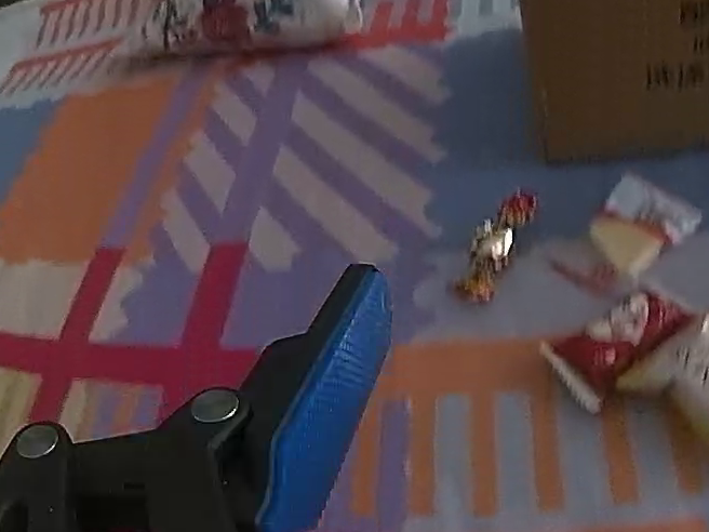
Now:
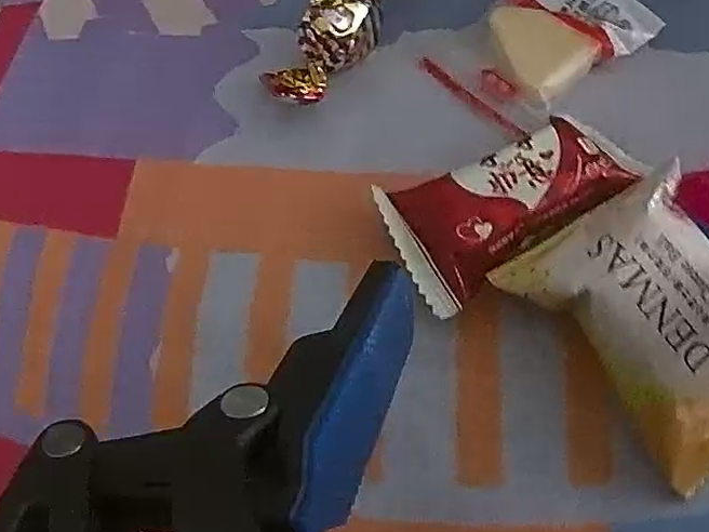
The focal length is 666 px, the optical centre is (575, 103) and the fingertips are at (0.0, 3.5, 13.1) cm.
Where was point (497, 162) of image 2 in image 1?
[612, 318]
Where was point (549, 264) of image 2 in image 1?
[650, 370]
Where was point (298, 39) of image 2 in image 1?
[470, 261]
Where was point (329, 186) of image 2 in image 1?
[506, 347]
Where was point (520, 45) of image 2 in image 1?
[612, 246]
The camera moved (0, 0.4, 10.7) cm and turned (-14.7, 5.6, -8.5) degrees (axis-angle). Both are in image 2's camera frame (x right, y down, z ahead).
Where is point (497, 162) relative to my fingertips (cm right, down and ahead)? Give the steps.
Same point in image 1: (612, 318)
Lens distortion: too large to triangulate
Estimated depth: about 14.9 cm
Right of the camera = (x - centre x) * depth / focal length = (497 - 575) * 14.9 / 666 = -1.7 cm
Down from the camera = (y - centre y) * depth / focal length = (162 - 103) * 14.9 / 666 = 1.3 cm
Offset = (right, down, depth) - fingertips = (-1.7, 1.3, 14.9) - (0.0, 3.5, 13.1) = (-1.7, -2.2, 1.8) cm
Between the fingers? no
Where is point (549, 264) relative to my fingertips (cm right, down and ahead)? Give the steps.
Same point in image 1: (650, 370)
Lens distortion: too large to triangulate
Estimated depth: about 13.2 cm
Right of the camera = (x - centre x) * depth / focal length = (549 - 575) * 13.2 / 666 = -0.5 cm
Down from the camera = (y - centre y) * depth / focal length = (264 - 103) * 13.2 / 666 = 3.2 cm
Offset = (right, down, depth) - fingertips = (-0.5, 3.2, 13.2) - (0.0, 3.5, 13.1) = (-0.5, -0.3, 0.1) cm
Between the fingers? yes
